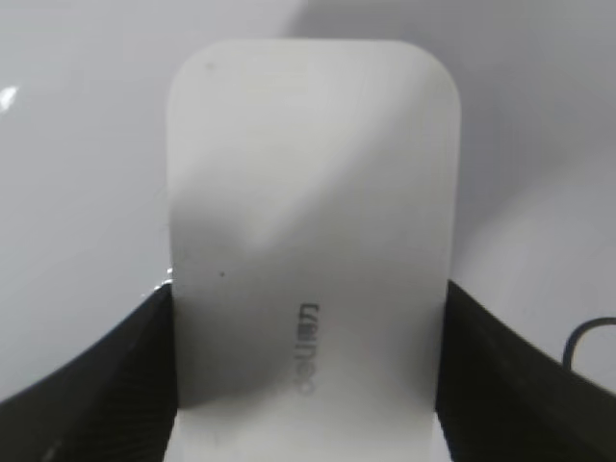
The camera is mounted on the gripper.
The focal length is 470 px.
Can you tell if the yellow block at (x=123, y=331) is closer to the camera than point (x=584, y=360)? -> I can't see the yellow block here.
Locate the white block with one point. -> (x=310, y=241)
